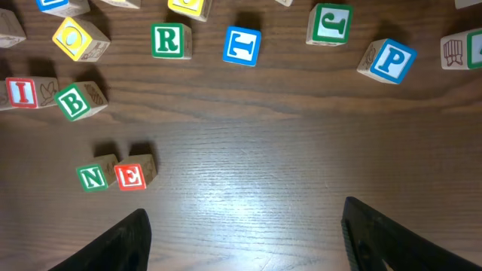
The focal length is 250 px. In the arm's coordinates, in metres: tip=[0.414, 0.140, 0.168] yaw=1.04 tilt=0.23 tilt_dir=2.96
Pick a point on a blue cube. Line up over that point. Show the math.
Blue cube: at (243, 38)
Going straight down, the gripper lands at: (252, 132)
Offset right in the image ~ -0.008 m
Offset up in the image ~ 0.092 m
Image right, in the arm's axes = (cos(yaw), sin(yaw)) = (cos(1.04), sin(1.04)) = (0.506, 0.862)
Image up, in the arm's axes = (-sin(yaw), cos(yaw)) = (-0.862, 0.506)
Move = offset right * image right + offset up * image up = -0.008 * (0.506, 0.862) + 0.092 * (-0.862, 0.506) = (-0.083, 0.040) m
New position = tip + move = (0.414, 0.140) + (-0.083, 0.040) = (0.331, 0.180) m
Length of the move = sqrt((-0.083)**2 + 0.040**2) = 0.092 m
Lined up before the move (within 0.02 m)? 0.092 >= 0.02, so no
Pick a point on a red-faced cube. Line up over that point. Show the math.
Red-faced cube: at (32, 90)
Going straight down, the gripper lands at: (252, 132)
Offset right in the image ~ -0.220 m
Offset up in the image ~ 0.046 m
Image right, in the arm's axes = (cos(yaw), sin(yaw)) = (cos(1.04), sin(1.04)) = (0.506, 0.862)
Image up, in the arm's axes = (-sin(yaw), cos(yaw)) = (-0.862, 0.506)
Move = offset right * image right + offset up * image up = -0.220 * (0.506, 0.862) + 0.046 * (-0.862, 0.506) = (-0.151, -0.166) m
New position = tip + move = (0.414, 0.140) + (-0.151, -0.166) = (0.263, -0.026) m
Length of the move = sqrt((-0.151)**2 + (-0.166)**2) = 0.224 m
Lined up before the move (within 0.02 m)? 0.224 >= 0.02, so no
